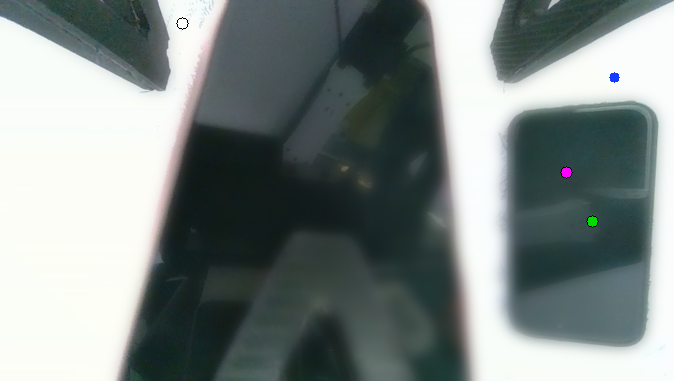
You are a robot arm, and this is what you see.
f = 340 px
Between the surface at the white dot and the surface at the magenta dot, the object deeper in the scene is the surface at the white dot.
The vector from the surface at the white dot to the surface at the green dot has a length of 35 cm.
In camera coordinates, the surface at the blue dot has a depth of 20 cm.
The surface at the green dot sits 21 cm from the camera.
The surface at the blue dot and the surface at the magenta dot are 6 cm apart.
